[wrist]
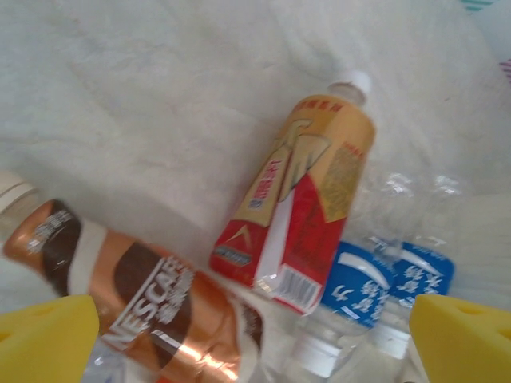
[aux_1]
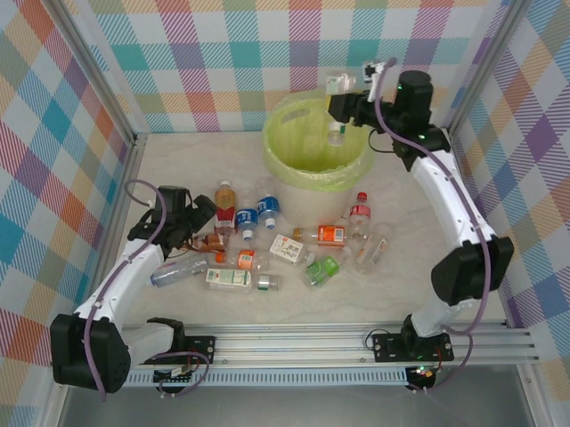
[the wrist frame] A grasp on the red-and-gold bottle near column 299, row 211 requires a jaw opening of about 6 centimeters.
